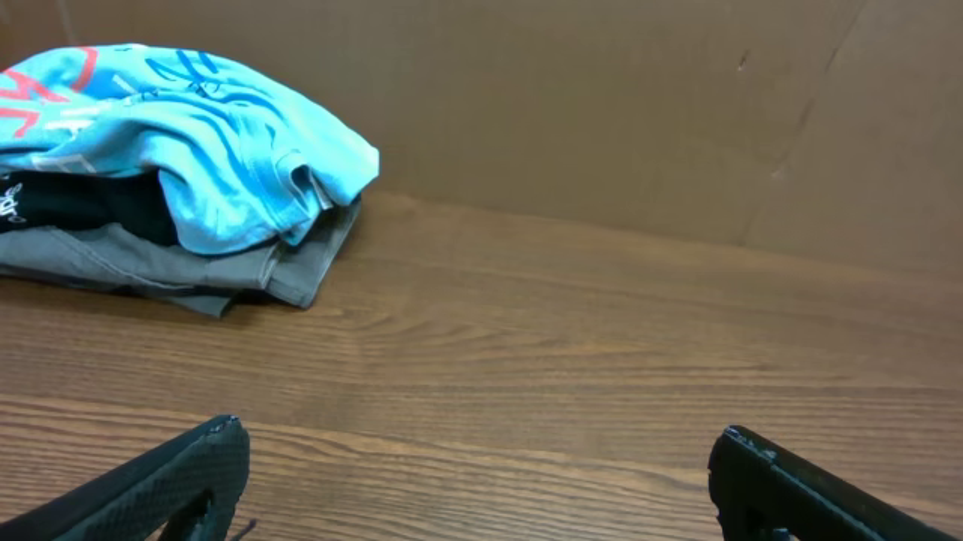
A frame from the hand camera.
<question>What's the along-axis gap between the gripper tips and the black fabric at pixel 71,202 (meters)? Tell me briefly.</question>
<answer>The black fabric at pixel 71,202 is 0.250 m ahead.</answer>
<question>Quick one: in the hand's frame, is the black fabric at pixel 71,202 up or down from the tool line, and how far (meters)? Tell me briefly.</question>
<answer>You'd move 0.031 m down.</answer>
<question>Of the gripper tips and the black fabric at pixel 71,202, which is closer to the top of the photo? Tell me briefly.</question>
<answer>The black fabric at pixel 71,202 is nearer the top of the photo than the gripper tips.</answer>
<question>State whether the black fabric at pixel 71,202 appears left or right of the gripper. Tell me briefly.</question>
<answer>Left for the black fabric at pixel 71,202.</answer>
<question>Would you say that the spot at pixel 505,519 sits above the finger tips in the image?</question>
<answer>No.</answer>
